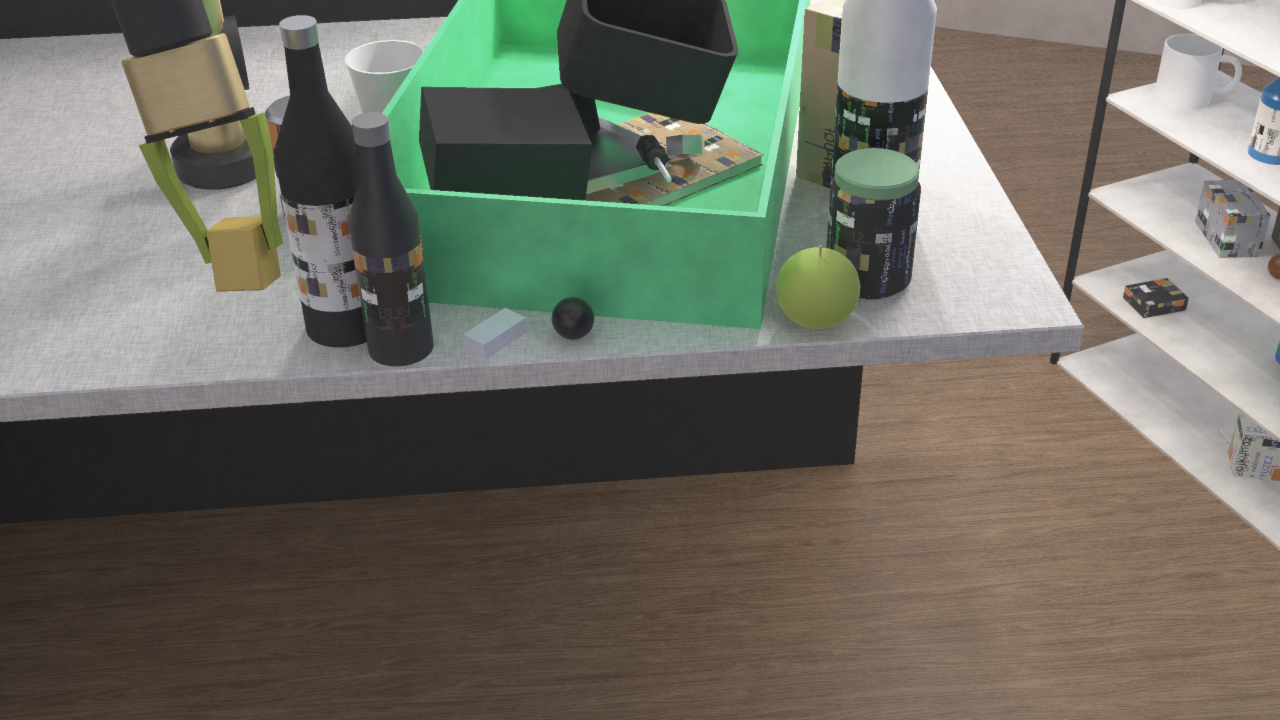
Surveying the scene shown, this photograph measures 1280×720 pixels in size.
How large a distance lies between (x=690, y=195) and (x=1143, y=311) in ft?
4.102

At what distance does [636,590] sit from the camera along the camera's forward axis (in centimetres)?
226.7

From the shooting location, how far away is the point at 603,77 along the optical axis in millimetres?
1474

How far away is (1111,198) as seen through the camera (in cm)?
249.7

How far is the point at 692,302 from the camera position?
136.0 cm

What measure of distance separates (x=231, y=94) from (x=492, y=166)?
0.312 meters

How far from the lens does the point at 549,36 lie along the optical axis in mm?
1874

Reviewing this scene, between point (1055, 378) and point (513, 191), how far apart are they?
1.571 metres

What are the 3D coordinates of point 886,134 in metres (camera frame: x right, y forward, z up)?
(0.238, 1.416, 0.218)

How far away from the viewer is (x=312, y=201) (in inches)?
49.67

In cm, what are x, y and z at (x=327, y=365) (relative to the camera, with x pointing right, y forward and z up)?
(-28.3, 133.0, -0.5)

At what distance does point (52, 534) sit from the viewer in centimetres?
239.2

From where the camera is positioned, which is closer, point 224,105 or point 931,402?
point 224,105

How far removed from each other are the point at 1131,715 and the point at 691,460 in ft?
2.624

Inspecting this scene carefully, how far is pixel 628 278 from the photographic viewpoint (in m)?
1.356

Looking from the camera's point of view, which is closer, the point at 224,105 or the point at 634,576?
the point at 224,105

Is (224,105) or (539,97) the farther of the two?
(539,97)
